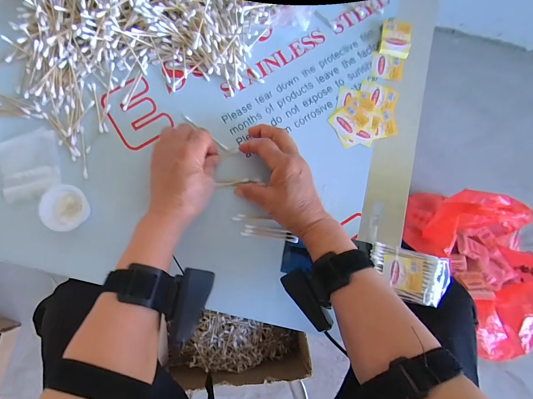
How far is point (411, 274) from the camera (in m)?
0.333
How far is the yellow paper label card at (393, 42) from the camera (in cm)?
39.9
